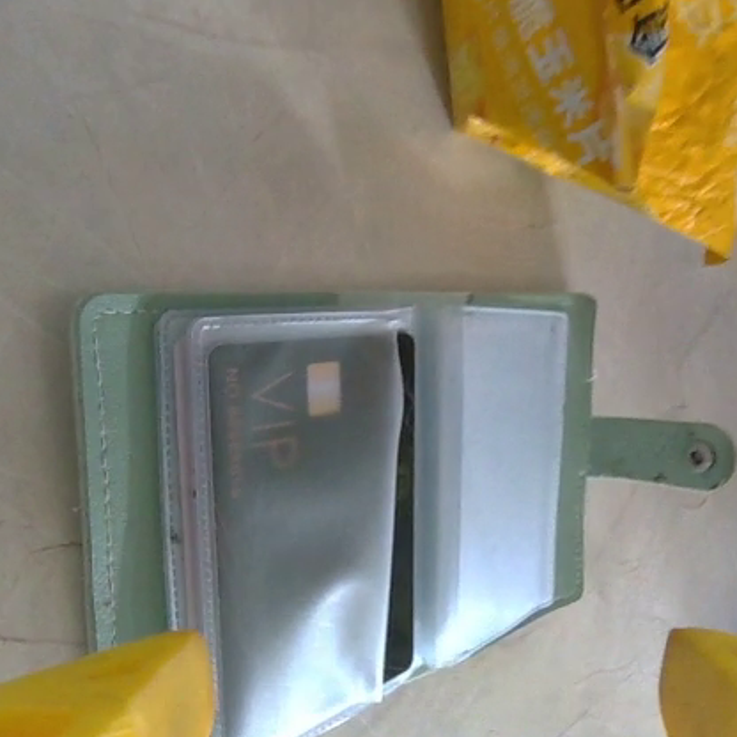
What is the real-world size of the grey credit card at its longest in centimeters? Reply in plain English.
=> Best guess, 8.6 centimetres.
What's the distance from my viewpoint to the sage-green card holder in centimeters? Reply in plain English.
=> I'd estimate 15.3 centimetres.
